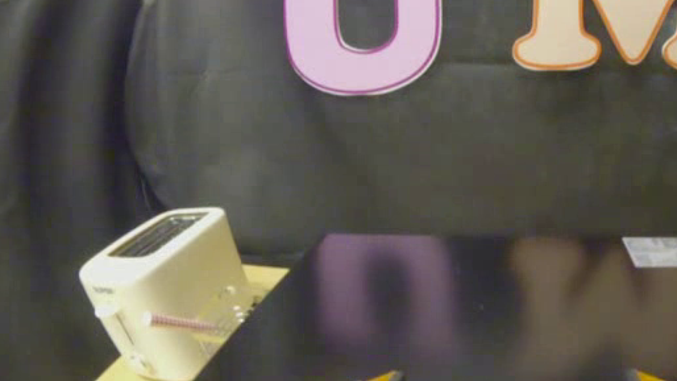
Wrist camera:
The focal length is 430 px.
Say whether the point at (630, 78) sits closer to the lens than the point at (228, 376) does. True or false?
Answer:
False
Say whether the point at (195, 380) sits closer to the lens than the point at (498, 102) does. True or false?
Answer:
True
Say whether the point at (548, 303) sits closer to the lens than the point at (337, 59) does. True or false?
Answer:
True
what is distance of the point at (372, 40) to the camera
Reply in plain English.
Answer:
Approximately 60.6 cm.
